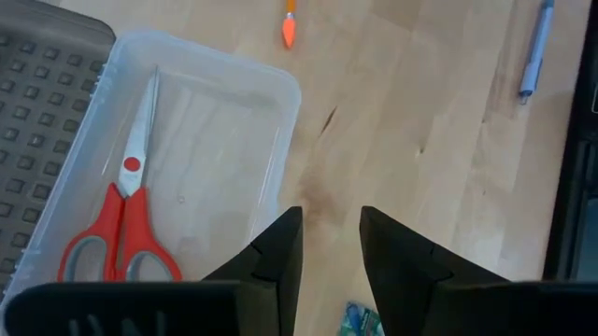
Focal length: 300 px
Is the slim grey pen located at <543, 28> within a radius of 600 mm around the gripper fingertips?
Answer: Yes
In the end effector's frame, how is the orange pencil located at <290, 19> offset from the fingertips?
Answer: Left: 21 mm, then up: 92 mm, then forward: 206 mm
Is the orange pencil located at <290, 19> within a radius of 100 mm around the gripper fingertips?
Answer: No
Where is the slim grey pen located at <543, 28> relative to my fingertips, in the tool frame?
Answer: Right: 251 mm, then up: 90 mm, then forward: 262 mm
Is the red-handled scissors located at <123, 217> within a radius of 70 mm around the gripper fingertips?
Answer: No
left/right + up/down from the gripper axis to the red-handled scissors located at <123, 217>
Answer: Left: 138 mm, then down: 49 mm
